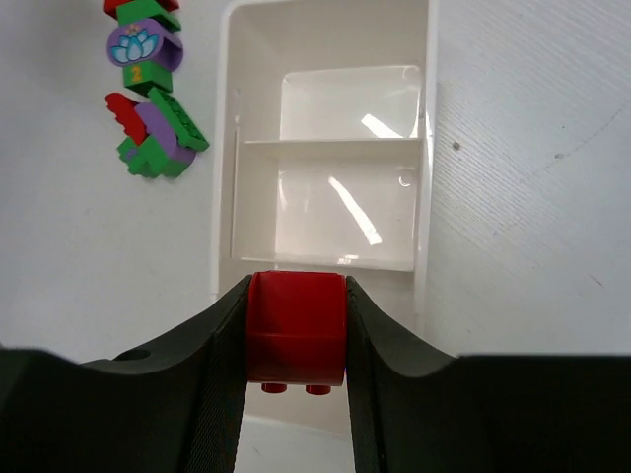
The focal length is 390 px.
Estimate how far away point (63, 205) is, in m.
0.42
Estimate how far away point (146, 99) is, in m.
0.39
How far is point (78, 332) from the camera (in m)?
0.42
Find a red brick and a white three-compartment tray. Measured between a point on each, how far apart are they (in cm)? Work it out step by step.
Red brick: at (297, 326), depth ~ 12.0 cm
White three-compartment tray: at (225, 148), depth ~ 26.7 cm
Gap in the image plane ~ 10.7 cm
Depth gap = 26.7 - 12.0 = 14.7 cm
Total distance = sqrt(gap in the image plane**2 + depth gap**2) = sqrt(10.7**2 + 14.7**2) = 18.2 cm
